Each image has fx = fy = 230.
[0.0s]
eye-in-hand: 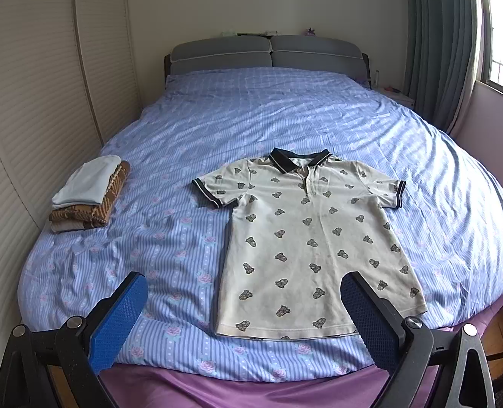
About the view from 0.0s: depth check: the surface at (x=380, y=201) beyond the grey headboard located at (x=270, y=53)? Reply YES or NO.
NO

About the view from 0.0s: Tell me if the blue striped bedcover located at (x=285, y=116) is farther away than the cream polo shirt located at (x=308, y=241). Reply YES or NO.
YES

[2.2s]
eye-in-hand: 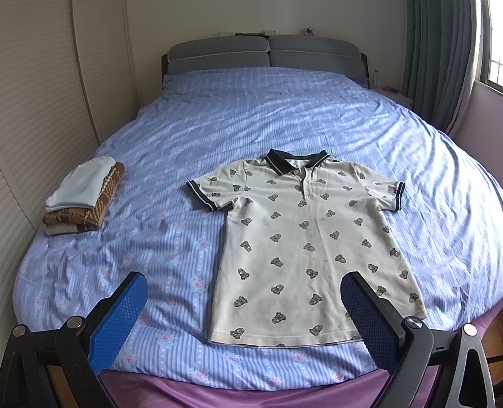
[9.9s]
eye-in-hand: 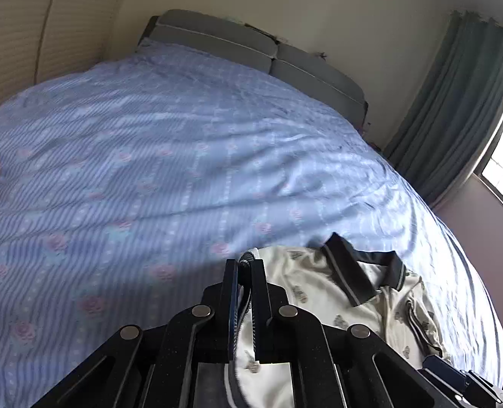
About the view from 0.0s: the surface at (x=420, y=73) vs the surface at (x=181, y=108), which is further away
That would be the surface at (x=420, y=73).

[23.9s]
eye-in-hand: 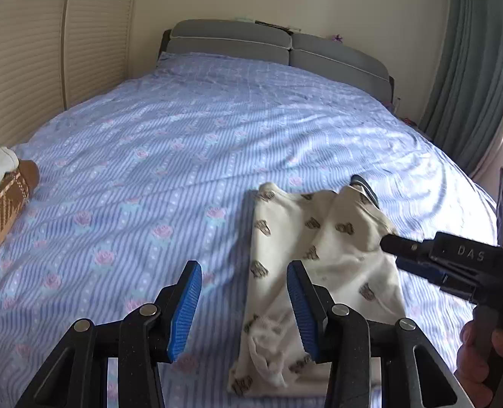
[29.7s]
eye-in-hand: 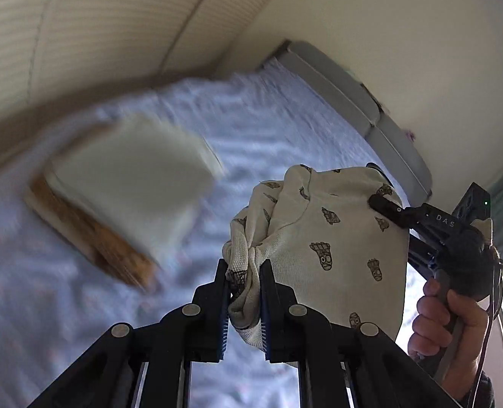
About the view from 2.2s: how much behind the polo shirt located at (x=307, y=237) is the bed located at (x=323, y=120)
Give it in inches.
Approximately 17.6 inches.

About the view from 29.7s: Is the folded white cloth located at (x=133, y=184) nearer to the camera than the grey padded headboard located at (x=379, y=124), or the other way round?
the folded white cloth

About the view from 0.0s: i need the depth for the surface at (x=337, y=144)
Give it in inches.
About 28.3 inches from the camera.

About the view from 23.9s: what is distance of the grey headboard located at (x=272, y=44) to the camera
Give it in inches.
Depth: 55.6 inches.

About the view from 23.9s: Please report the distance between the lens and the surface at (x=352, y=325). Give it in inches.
2.5 inches from the camera.

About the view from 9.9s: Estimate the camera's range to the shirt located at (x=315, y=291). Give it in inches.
Roughly 9.3 inches from the viewpoint.

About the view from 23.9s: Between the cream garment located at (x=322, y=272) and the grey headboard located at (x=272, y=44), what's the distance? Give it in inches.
The distance is about 67.8 inches.

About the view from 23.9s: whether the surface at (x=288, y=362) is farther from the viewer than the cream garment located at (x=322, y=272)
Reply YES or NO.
NO

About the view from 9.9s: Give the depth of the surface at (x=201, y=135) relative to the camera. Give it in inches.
Around 16.2 inches.

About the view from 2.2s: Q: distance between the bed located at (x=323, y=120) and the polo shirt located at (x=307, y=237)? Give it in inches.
The distance is about 25.1 inches.

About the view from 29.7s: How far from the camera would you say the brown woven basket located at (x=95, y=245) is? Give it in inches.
I'd say 8.6 inches.

